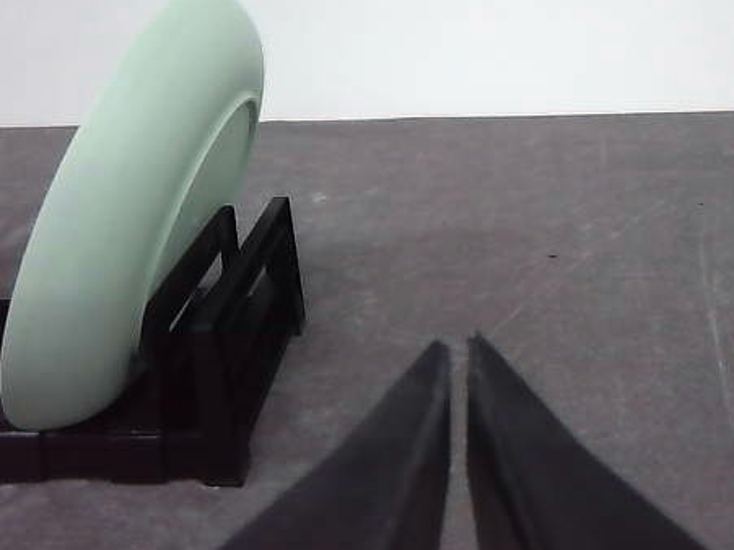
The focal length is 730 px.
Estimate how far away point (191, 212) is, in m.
0.29
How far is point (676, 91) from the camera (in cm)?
72.8
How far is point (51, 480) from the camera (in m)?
0.31
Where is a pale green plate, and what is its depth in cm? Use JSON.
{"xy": [155, 158], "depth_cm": 24.6}
